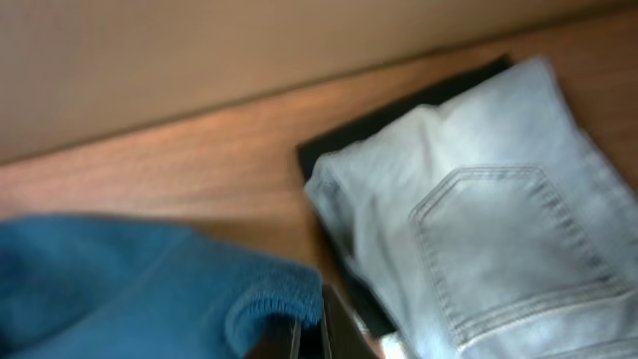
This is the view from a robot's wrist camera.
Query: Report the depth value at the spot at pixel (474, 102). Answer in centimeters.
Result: About 28.2cm.
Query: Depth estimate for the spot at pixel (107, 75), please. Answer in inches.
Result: About 10.6in.
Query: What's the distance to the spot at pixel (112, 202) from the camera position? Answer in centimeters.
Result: About 37.2cm.
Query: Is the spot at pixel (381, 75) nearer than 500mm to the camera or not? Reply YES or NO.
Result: YES.
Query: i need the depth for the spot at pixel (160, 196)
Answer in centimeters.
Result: About 36.7cm.
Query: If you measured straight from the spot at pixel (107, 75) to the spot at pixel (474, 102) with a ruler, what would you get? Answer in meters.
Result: About 0.315m.
